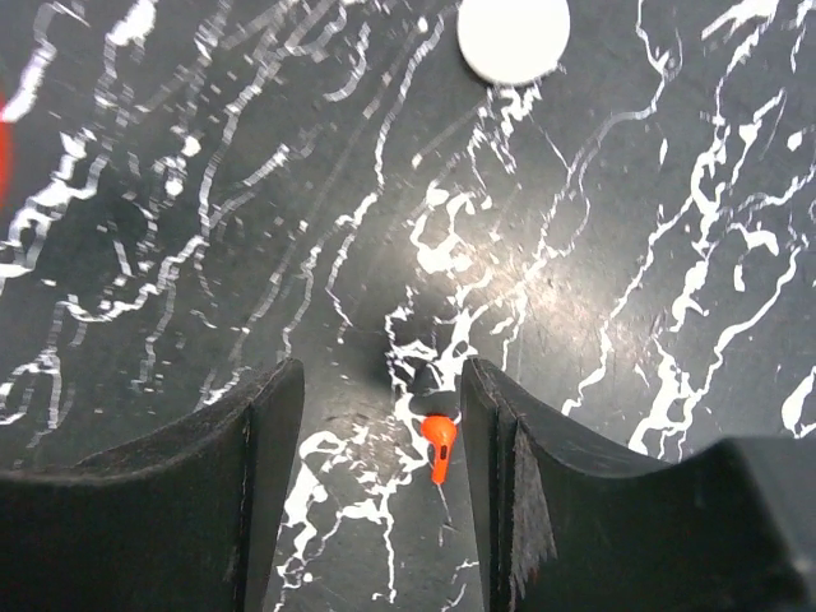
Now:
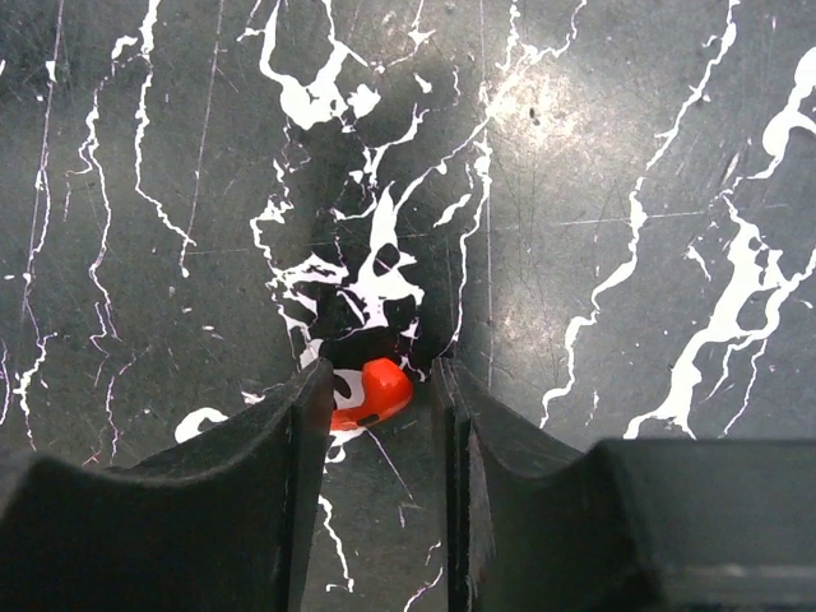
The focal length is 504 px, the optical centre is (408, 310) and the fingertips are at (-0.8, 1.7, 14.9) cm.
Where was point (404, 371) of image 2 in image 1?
[457, 425]
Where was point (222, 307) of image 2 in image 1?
[356, 365]
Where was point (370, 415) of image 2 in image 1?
[432, 450]
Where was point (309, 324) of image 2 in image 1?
[407, 383]
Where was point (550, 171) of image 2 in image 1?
[557, 312]
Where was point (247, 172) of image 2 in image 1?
[391, 290]
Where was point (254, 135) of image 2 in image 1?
[399, 271]
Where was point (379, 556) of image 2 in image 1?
[418, 570]
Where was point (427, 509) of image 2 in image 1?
[460, 532]
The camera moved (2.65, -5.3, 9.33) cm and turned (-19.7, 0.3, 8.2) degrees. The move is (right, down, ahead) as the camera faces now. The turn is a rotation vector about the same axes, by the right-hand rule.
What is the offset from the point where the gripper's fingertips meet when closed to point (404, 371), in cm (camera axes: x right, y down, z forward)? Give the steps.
Same point in image 1: (457, 425)
Lens distortion: small
Corrected for the turn = (457, 425) rotated by (19.7, -0.3, -8.2) degrees = (457, 242)
Parallax in y = 242 - 371 = -129 px
Pixels from centre = 242 - 310 = -68 px
Depth = (focal length * move down - pixels from centre * move ahead) / parallax = (504 * (-5.3) - (-68) * 9.33) / (-129) = (-2671.2 - (-634.44)) / (-129) = -2036.76 / (-129) = 15.8 cm
Right of the camera = (x - centre x) * depth / focal length = (404 - 408) * 15.8 / 504 = -0.1 cm
Down from the camera = (y - centre y) * depth / focal length = (371 - 310) * 15.8 / 504 = 1.9 cm
From the fingertips = (right, down, depth) - fingertips = (-0.1, 1.9, 15.8) - (-0.8, 1.7, 14.9) = (0.7, 0.2, 0.9) cm
Between the fingers? yes
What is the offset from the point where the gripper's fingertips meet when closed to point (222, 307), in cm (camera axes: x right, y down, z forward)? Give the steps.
Same point in image 1: (356, 365)
Lens distortion: small
Corrected for the turn = (356, 365) rotated by (19.7, -0.3, -8.2) degrees = (348, 197)
Parallax in x = 348 - 222 = 126 px
Pixels from centre = 348 - 408 = -60 px
Depth = (focal length * move right - pixels from centre * move ahead) / parallax = (504 * 2.65 - (-60) * 9.33) / 126 = (1335.6 - (-559.8)) / 126 = 1895.4 / 126 = 15.0 cm
Right of the camera = (x - centre x) * depth / focal length = (222 - 408) * 15.0 / 504 = -5.5 cm
Down from the camera = (y - centre y) * depth / focal length = (307 - 310) * 15.0 / 504 = -0.1 cm
From the fingertips = (right, down, depth) - fingertips = (-5.5, -0.1, 15.0) - (-0.8, 1.7, 14.9) = (-4.7, -1.8, 0.1) cm
Between the fingers? no
